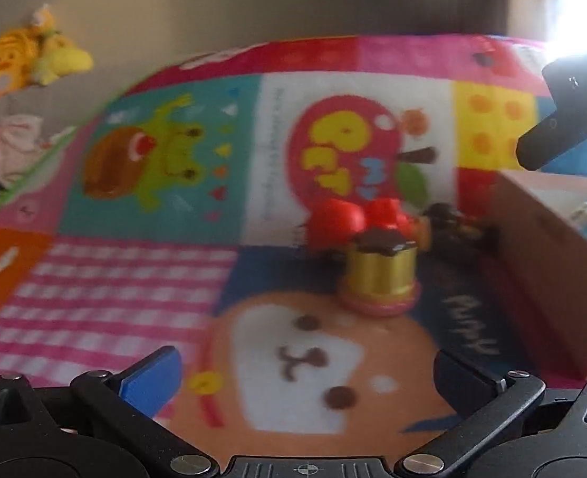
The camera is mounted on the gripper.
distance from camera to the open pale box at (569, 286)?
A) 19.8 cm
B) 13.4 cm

A) 19.8 cm

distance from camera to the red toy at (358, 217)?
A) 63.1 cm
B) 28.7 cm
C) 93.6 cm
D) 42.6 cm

B) 28.7 cm

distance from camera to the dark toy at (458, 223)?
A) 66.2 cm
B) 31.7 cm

B) 31.7 cm

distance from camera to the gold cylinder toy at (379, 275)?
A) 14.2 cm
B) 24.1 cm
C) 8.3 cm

B) 24.1 cm

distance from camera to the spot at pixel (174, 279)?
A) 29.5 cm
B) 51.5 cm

A) 29.5 cm

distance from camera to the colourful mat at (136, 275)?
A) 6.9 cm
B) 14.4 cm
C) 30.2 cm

C) 30.2 cm

